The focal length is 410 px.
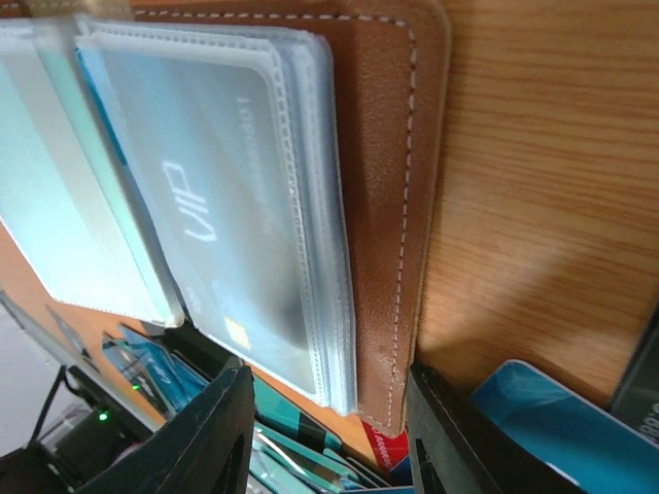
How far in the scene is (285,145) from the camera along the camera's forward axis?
6.5 centimetres

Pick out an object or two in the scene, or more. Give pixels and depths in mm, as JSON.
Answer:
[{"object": "grey-blue card", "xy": [221, 221], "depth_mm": 90}, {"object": "card holder", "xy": [396, 165], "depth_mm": 63}, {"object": "blue card", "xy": [546, 407], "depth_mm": 75}]

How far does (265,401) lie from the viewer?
0.541 feet

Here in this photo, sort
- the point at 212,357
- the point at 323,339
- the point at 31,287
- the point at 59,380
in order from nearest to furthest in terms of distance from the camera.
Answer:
the point at 323,339 → the point at 212,357 → the point at 31,287 → the point at 59,380

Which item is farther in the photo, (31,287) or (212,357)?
(31,287)

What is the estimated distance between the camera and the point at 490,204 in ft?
0.200

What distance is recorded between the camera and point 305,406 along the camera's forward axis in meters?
0.146

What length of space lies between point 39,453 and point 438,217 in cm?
53.3

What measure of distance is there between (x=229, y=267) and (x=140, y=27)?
0.175 ft

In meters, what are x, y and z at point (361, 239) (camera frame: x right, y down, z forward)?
(0.007, -0.001, 0.075)

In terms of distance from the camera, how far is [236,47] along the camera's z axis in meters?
0.061

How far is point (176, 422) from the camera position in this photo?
66mm

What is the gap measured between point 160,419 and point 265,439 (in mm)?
222

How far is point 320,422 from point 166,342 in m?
0.100

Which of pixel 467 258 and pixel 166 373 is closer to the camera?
pixel 467 258

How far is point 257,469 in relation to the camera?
22.3 cm

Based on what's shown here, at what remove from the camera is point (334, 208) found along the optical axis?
71 millimetres

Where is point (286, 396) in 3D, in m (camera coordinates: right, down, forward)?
(-0.015, 0.057, 0.151)
